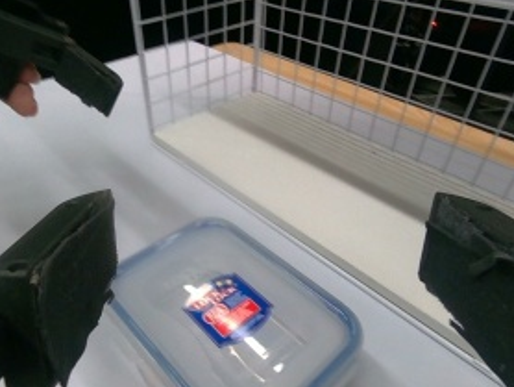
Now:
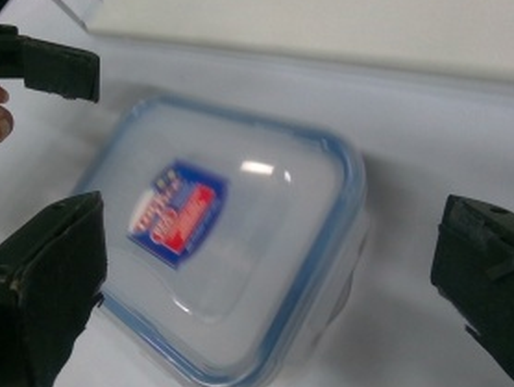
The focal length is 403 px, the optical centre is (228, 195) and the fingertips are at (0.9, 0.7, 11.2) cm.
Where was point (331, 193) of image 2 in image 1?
[339, 344]
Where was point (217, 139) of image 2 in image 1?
[267, 275]
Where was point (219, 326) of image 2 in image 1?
out of view
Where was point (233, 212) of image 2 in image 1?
[271, 327]
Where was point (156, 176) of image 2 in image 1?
[216, 278]
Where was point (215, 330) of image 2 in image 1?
out of view
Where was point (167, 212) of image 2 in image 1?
[220, 305]
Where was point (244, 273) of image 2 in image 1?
[269, 372]
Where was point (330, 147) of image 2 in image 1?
[343, 316]
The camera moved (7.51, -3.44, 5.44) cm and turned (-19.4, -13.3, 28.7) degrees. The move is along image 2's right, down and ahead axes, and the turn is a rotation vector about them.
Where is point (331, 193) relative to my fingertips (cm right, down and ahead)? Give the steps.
Match in image 1: (339, 344)
Lens distortion: small
Without the rotation = (339, 344) rotated by (19.4, 13.3, -28.7) degrees = (468, 115)
Shift in x = 468 − 331 = 137 px
Pixels from centre = 468 − 228 = 240 px
Depth = (focal length × move right − pixels from centre × move ahead) ÷ shift = (403 × 7.51 − 240 × 5.44) ÷ 137 = (3026.53 − 1305.6) ÷ 137 = 1720.93 ÷ 137 = 12.6 cm
Right of the camera = (x − centre x) × depth ÷ focal length = (331 − 228) × 12.6 ÷ 403 = 3.2 cm
Down from the camera = (y − centre y) × depth ÷ focal length = (193 − 195) × 12.6 ÷ 403 = -0.1 cm
From the fingertips = (right, down, depth) − fingertips = (3.2, -0.1, 12.6) − (0.9, 0.7, 11.2) = (2.3, -0.8, 1.4) cm
Between the fingers? no
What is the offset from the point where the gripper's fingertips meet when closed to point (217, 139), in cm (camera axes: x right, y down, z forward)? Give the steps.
Match in image 1: (267, 275)
Lens distortion: small
Without the rotation = (267, 275) rotated by (19.4, 13.3, -28.7) degrees = (364, 88)
Shift in x = 364 − 217 = 147 px
Pixels from centre = 364 − 228 = 136 px
Depth = (focal length × move right − pixels from centre × move ahead) ÷ shift = (403 × 7.51 − 136 × 5.44) ÷ 147 = (3026.53 − 739.84) ÷ 147 = 2286.69 ÷ 147 = 15.6 cm
Right of the camera = (x − centre x) × depth ÷ focal length = (217 − 228) × 15.6 ÷ 403 = -0.4 cm
Down from the camera = (y − centre y) × depth ÷ focal length = (139 − 195) × 15.6 ÷ 403 = -2.2 cm
From the fingertips = (right, down, depth) − fingertips = (-0.4, -2.2, 15.6) − (0.9, 0.7, 11.2) = (-1.3, -2.9, 4.4) cm
Between the fingers? no
